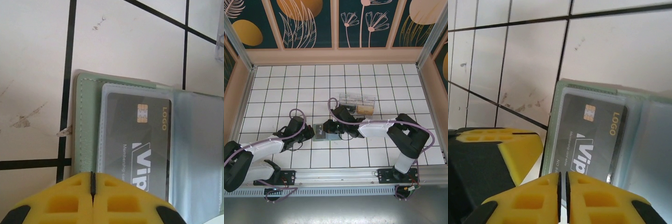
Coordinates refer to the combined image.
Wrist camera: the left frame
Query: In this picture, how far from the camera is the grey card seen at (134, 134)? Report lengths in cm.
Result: 12.0 centimetres
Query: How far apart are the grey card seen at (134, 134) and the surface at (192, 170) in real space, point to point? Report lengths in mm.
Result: 66 millimetres
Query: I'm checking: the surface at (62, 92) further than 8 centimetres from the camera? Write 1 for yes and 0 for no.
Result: 1
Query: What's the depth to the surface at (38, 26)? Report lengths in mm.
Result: 93 millimetres
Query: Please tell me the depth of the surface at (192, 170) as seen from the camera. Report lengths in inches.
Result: 6.1 inches
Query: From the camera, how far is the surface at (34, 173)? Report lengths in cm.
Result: 9.2 centimetres
